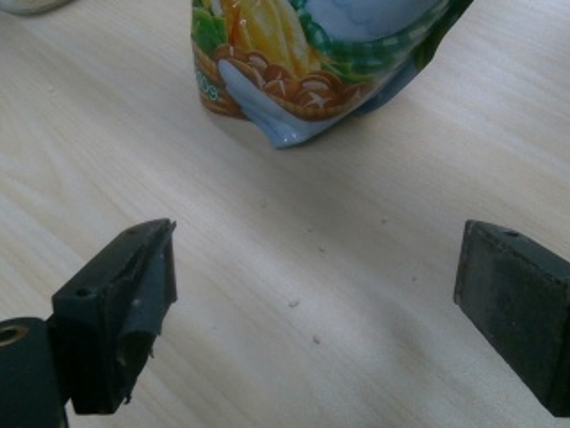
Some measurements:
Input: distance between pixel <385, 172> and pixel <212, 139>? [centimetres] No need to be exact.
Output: That's roughly 7 centimetres.
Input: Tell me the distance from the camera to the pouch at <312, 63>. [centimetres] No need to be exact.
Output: About 12 centimetres from the camera.
